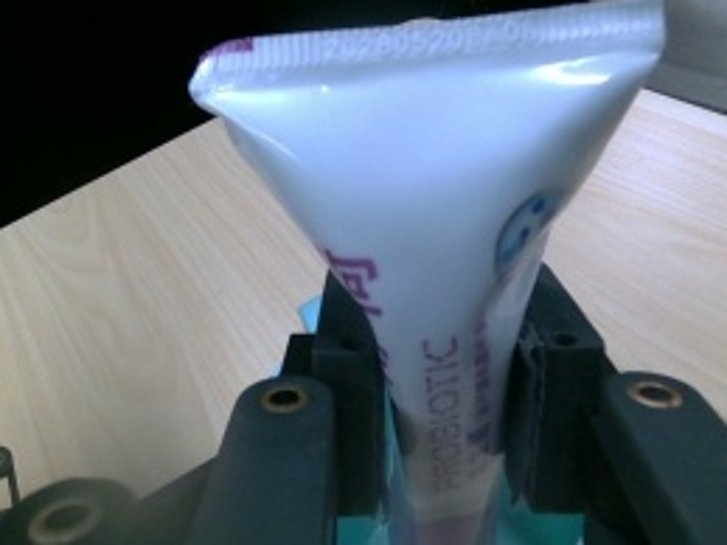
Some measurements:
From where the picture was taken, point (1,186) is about 669 mm away.
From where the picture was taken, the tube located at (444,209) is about 60 mm away.
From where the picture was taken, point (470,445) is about 86 mm away.
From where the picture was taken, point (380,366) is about 80 mm away.
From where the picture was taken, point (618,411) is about 68 mm away.
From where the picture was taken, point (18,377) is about 334 mm away.
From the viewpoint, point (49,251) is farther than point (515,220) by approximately 353 mm.
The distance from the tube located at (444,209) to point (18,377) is 342 mm.
